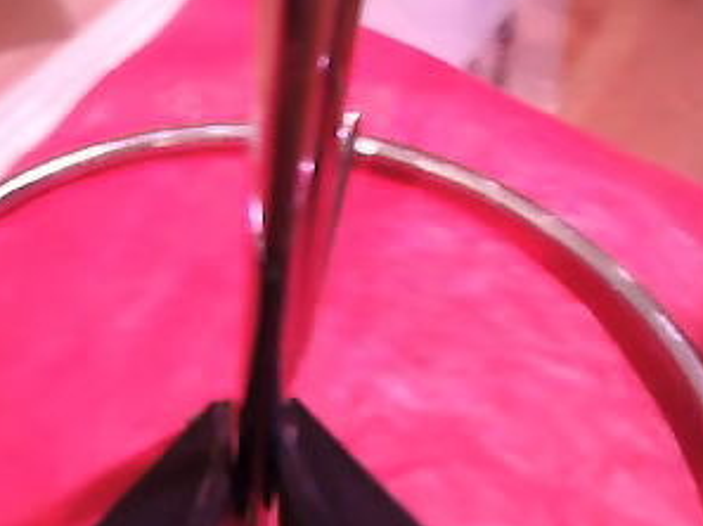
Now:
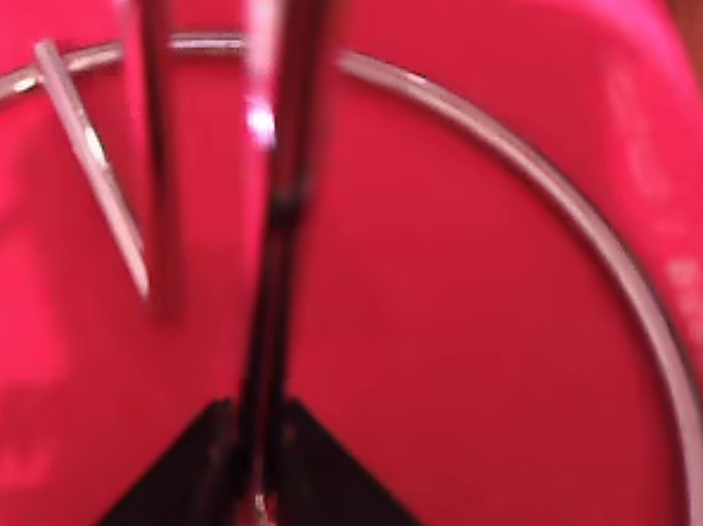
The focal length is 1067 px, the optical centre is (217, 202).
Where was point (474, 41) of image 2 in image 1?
out of view
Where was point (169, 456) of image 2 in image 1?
on the gripper
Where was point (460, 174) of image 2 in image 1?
out of view
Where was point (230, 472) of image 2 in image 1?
on the gripper
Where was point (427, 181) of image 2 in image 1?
out of view
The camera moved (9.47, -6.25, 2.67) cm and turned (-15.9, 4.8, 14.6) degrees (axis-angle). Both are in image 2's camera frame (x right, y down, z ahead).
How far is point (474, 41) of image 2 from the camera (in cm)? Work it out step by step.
In image 1: out of view, so can't triangulate
Estimated depth ≈ 17.1 cm
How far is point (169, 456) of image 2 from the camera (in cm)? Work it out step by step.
In image 1: it moves with the camera, so can't triangulate
Estimated depth ≈ 11.5 cm
